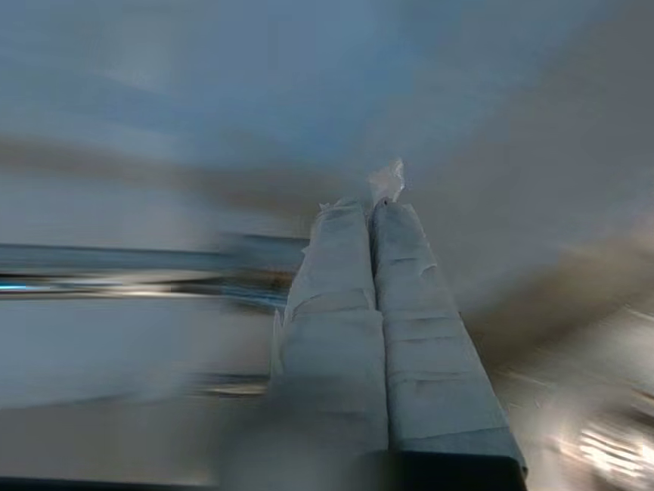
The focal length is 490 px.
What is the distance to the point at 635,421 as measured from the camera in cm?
38.2

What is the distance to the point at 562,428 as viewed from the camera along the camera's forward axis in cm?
42.4

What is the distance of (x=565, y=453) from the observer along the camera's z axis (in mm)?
421

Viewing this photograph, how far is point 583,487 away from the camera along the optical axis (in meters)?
0.41

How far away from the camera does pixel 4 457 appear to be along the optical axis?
19.73 inches

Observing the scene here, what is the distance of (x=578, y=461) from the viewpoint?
413mm

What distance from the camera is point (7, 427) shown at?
517mm

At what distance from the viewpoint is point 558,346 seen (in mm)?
428

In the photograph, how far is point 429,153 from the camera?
29.8 centimetres
